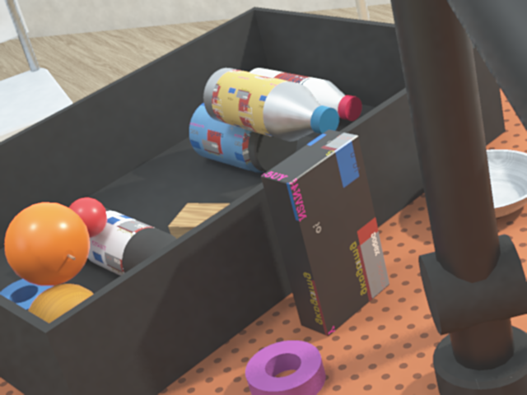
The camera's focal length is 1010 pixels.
For the bottle at column 266, row 105 versus the box at column 327, row 230, closer to the camera is the box.
For the ball at column 90, row 215 versus pixel column 381, row 32, closer to the camera is the ball at column 90, row 215.
For pixel column 110, row 57 versus pixel column 9, row 209, closer to the camera is pixel column 9, row 209.
For pixel column 163, row 179 versus pixel column 125, row 67, closer to the camera is pixel column 163, row 179.
